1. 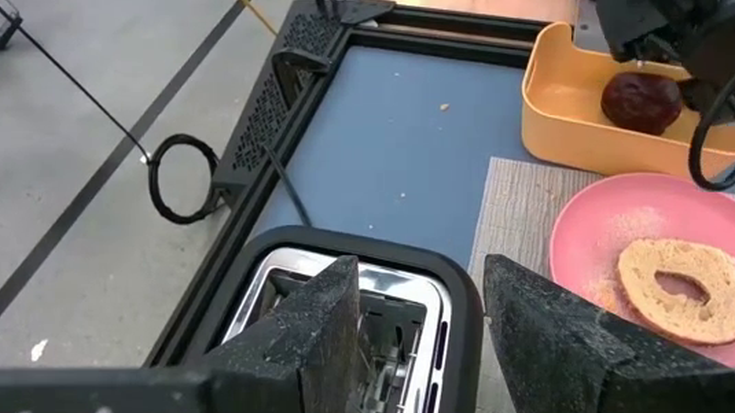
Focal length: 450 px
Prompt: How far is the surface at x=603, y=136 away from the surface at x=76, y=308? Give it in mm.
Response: 1525

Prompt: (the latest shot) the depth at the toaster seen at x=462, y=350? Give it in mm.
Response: 193

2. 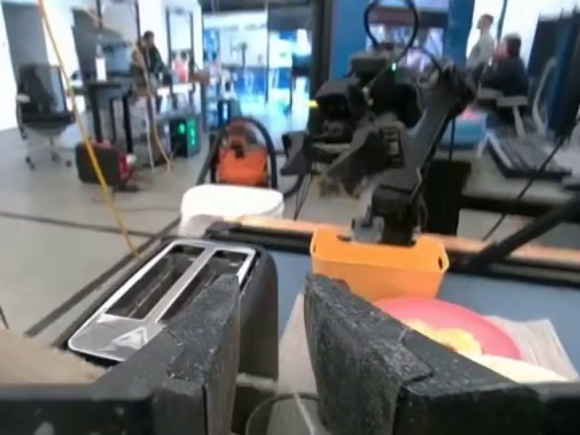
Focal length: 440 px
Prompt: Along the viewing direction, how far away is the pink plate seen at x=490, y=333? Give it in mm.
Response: 568

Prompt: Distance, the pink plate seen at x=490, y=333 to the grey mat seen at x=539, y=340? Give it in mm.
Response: 85

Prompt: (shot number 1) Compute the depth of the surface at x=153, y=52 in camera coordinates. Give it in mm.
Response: 2034

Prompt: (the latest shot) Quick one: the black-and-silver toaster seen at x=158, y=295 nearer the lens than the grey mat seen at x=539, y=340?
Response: yes

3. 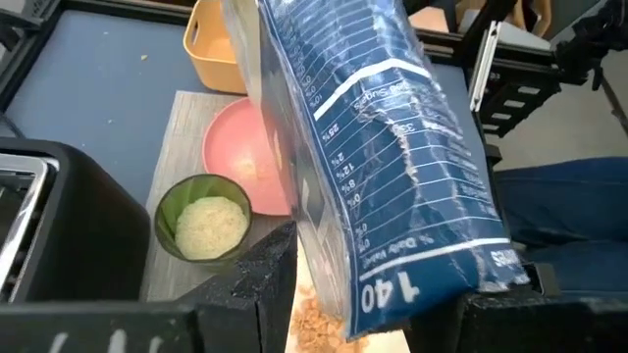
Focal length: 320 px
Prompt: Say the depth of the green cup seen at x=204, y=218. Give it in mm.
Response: 330

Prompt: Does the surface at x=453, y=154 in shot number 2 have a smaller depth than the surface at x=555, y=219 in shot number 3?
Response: no

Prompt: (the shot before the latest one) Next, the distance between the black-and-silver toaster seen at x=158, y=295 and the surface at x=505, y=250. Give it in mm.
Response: 678

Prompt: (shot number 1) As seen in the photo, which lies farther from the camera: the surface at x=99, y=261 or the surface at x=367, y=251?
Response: surface at x=99, y=261

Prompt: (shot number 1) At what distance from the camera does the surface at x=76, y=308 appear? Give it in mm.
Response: 1381

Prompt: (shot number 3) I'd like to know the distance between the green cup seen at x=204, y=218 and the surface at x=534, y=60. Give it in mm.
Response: 698

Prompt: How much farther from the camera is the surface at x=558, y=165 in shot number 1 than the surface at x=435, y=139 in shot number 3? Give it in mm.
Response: 375

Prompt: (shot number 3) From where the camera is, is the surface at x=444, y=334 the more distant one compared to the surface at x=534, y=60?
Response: no

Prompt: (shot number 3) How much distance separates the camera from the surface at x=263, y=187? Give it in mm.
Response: 428

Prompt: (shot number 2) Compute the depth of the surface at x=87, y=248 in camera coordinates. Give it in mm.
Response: 2714

